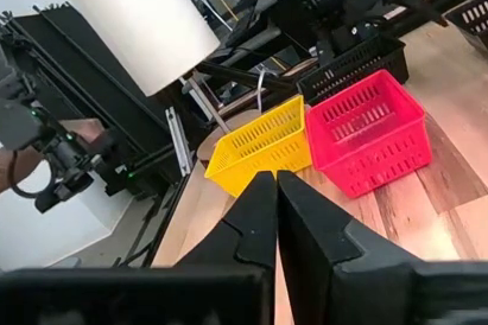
finger-to-red basket at (366, 126) gap	0.412 m
